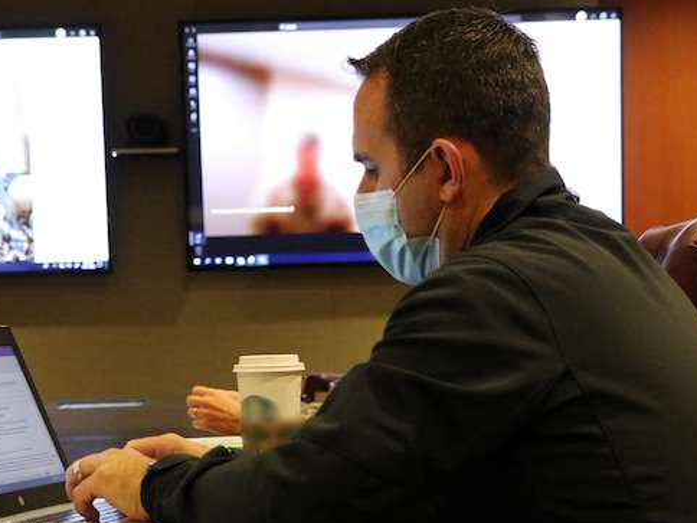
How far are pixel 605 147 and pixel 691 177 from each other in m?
0.51

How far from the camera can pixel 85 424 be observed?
2.72 meters

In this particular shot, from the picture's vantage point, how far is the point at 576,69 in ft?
15.1

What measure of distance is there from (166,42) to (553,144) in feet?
4.80

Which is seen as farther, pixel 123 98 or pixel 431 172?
pixel 123 98

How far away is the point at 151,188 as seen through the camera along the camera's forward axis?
463cm

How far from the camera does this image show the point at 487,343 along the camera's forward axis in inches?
52.0

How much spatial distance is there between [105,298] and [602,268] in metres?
3.44

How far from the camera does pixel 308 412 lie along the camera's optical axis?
8.06 ft

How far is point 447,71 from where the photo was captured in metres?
1.63

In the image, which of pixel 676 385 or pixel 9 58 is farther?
pixel 9 58

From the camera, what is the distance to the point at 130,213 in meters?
4.62

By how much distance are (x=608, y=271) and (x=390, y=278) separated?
3210mm

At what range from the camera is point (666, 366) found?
54.6 inches

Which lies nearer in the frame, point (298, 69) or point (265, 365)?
point (265, 365)

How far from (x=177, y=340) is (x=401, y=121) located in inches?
123

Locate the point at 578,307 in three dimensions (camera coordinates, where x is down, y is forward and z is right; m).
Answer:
(0.05, 1.37, 0.25)

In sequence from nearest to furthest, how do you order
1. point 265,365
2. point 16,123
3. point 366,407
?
point 366,407 → point 265,365 → point 16,123

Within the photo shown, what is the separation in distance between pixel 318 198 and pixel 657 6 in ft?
5.04

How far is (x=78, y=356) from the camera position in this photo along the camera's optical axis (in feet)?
15.3

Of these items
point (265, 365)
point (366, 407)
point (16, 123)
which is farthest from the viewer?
point (16, 123)

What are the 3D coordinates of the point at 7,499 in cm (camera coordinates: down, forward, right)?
(30, 156, -43)

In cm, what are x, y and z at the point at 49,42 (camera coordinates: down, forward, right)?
(-79, 449, -108)
